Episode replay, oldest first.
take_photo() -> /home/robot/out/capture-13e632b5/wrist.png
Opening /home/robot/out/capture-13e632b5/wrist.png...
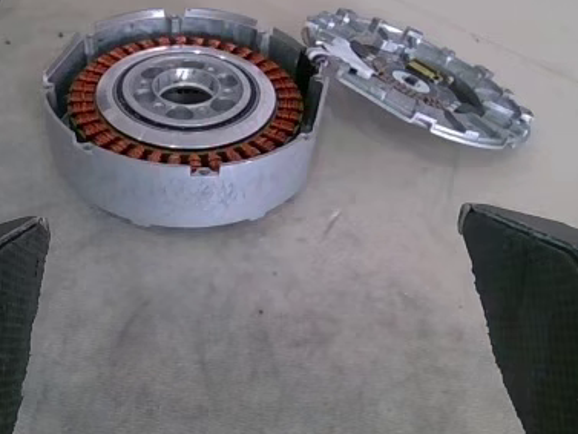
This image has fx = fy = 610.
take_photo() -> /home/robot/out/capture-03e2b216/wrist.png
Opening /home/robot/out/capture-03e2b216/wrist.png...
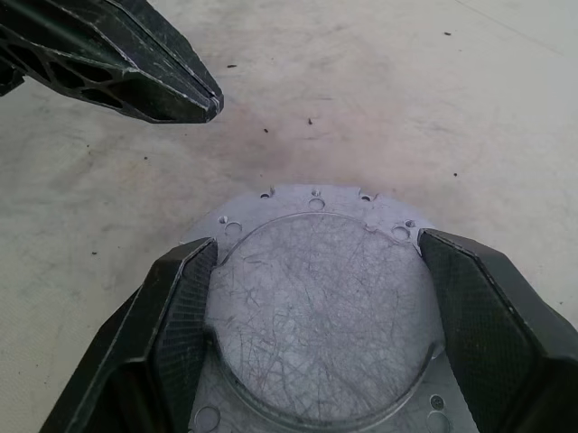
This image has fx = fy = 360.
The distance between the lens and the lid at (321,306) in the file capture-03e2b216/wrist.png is 8.8 centimeters.
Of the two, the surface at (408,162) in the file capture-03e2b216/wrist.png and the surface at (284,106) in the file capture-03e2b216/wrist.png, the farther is the surface at (284,106) in the file capture-03e2b216/wrist.png.
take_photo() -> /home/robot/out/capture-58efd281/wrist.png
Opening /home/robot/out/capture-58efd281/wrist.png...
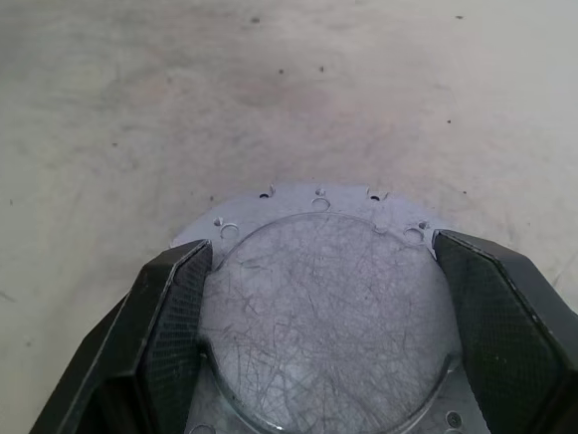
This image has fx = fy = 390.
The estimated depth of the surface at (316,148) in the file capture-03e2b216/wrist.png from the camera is 16.5 centimeters.
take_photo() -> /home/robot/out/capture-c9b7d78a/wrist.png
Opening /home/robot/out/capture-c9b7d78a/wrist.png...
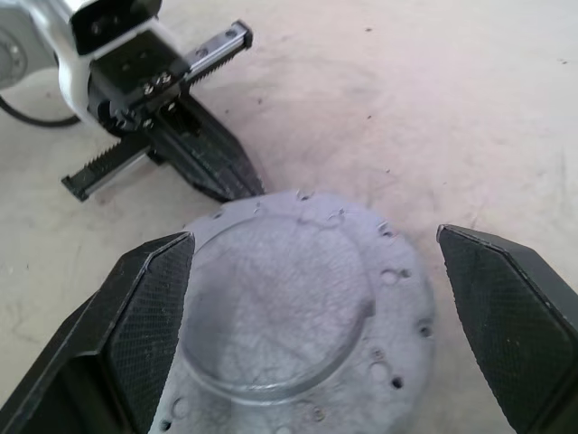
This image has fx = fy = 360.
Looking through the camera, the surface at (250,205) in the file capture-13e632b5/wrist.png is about 17.9 centimeters away.
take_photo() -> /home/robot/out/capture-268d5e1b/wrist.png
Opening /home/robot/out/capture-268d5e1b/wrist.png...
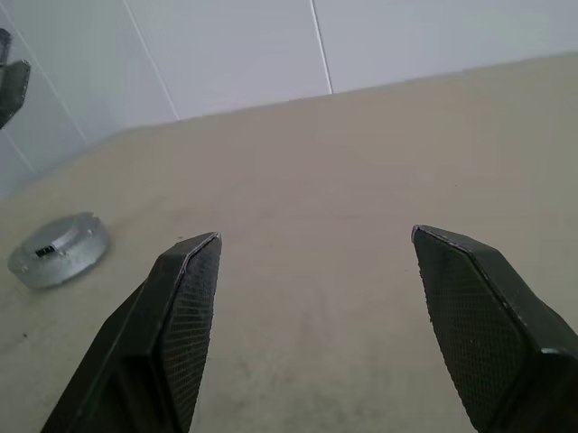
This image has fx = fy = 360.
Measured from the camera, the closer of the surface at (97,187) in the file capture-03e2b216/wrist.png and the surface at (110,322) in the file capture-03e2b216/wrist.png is the surface at (110,322) in the file capture-03e2b216/wrist.png.
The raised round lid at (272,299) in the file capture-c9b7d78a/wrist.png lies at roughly 10.0 centimeters from the camera.
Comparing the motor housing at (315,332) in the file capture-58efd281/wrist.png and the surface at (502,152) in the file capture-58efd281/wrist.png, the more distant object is the surface at (502,152) in the file capture-58efd281/wrist.png.
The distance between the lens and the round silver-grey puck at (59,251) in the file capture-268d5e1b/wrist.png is 34.4 centimeters.
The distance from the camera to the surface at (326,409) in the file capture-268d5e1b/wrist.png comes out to 17.8 centimeters.
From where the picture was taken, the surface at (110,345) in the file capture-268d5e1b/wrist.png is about 6.0 centimeters away.
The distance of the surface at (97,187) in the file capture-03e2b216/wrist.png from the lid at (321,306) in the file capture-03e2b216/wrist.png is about 12.0 centimeters.
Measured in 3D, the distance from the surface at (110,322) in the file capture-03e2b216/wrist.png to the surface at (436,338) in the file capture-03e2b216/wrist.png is 7.0 centimeters.
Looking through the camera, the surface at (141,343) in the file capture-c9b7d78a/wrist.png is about 6.7 centimeters away.
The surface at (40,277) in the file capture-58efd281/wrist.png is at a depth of 13.1 centimeters.
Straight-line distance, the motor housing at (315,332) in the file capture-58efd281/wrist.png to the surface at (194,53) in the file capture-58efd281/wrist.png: 18.7 centimeters.
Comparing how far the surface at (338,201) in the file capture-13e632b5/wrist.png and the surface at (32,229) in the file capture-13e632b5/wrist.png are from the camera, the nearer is the surface at (32,229) in the file capture-13e632b5/wrist.png.
